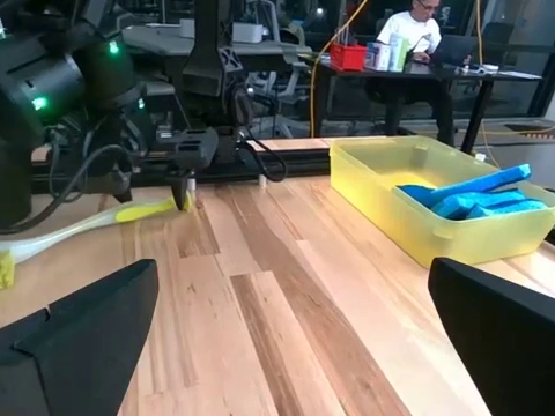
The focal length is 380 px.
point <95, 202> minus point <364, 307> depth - 0.13 metres
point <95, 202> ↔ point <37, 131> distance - 0.20 metres
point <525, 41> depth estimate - 4.14 metres
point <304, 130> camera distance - 3.27 metres
